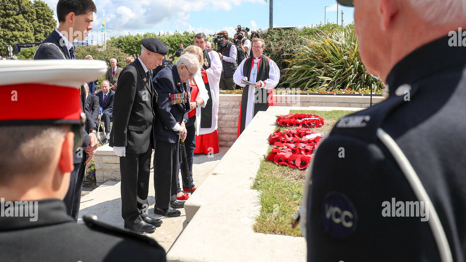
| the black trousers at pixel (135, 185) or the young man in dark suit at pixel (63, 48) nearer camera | the young man in dark suit |
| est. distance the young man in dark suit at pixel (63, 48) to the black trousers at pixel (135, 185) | 1.42 m |
